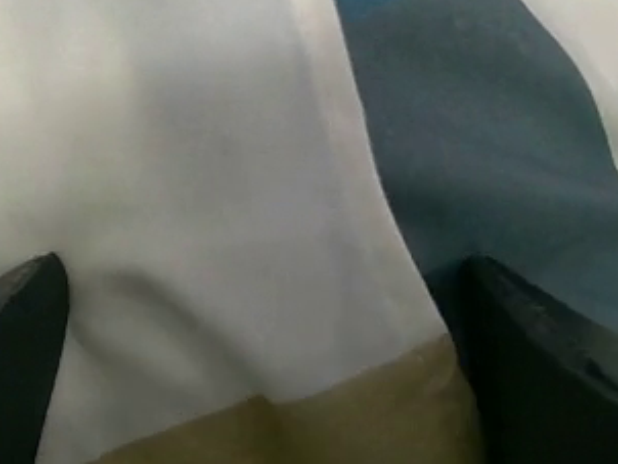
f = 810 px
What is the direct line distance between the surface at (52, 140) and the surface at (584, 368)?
0.086 m.
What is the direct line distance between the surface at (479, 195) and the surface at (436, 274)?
0.017 m.
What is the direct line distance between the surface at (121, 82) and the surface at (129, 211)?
0.021 m.
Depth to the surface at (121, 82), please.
0.129 m.
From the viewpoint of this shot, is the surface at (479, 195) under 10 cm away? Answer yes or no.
No.
